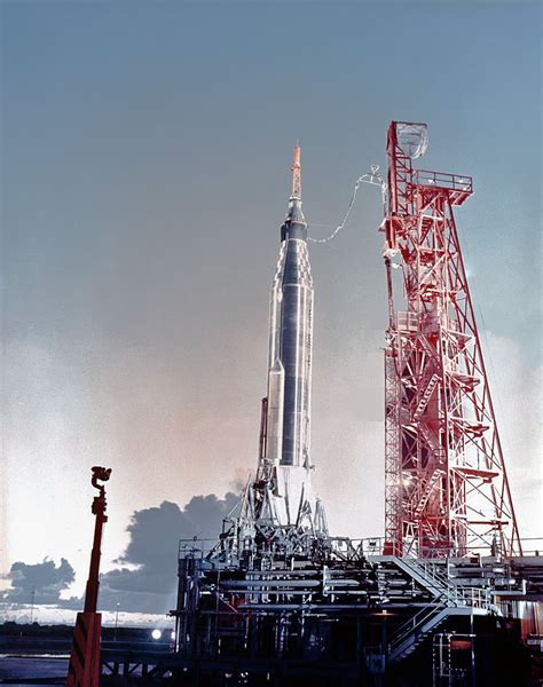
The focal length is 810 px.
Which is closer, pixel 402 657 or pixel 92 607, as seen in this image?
pixel 92 607

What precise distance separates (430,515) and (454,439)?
618 cm

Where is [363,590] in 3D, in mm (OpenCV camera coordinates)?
(4328, 11586, 37812)

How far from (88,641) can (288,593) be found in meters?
21.4

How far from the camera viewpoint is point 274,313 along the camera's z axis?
7181 cm

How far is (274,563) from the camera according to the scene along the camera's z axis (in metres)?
45.6

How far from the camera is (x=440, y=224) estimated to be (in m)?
66.2

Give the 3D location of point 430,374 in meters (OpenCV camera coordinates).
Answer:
(12.15, 2.41, 61.69)

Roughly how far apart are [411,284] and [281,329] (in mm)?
12325

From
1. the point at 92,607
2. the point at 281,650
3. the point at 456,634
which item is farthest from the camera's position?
the point at 281,650

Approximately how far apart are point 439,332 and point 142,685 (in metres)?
33.3

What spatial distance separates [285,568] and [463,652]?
10284 millimetres

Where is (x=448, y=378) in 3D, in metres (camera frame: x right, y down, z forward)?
(13.43, 2.65, 61.16)

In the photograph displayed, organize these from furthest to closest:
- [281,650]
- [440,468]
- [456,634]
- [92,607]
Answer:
[440,468] → [281,650] → [456,634] → [92,607]

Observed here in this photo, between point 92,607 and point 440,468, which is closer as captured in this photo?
point 92,607

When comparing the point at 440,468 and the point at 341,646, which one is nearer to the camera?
the point at 341,646

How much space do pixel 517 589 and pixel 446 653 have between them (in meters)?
4.64

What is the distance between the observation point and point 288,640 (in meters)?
43.0

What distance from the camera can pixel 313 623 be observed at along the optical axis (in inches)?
1690

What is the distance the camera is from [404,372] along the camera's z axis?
6556 centimetres

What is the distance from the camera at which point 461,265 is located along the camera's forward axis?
65.1 m

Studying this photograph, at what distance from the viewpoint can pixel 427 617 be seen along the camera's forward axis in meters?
34.8

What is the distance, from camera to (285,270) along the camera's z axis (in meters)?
72.4
